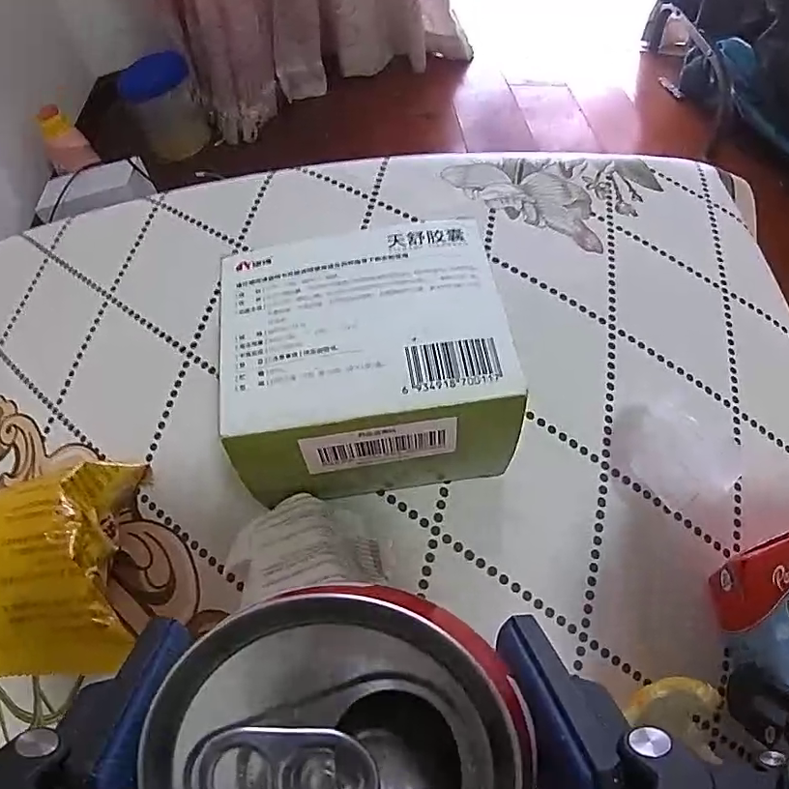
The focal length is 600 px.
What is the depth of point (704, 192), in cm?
24.4
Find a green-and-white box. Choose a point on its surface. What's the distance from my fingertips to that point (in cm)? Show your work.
Where the fingertips would meet: at (338, 622), depth: about 13.1 cm
Green-and-white box: at (369, 373), depth: about 15.8 cm
Ahead = object depth - fingertip depth = 15.8 - 13.1 = 2.7 cm
Right of the fingertips: about 0.8 cm
Down from the fingertips: about -6.0 cm
Total distance = sqrt(ahead^2 + right^2 + down^2) = sqrt(2.7^2 + 0.8^2 + (-6.0)^2) = 6.6 cm
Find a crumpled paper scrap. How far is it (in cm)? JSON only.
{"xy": [306, 539], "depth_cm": 18.0}
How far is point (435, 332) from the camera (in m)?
0.160
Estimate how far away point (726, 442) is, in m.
0.196
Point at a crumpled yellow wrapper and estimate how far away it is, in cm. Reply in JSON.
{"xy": [26, 586], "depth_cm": 16.6}
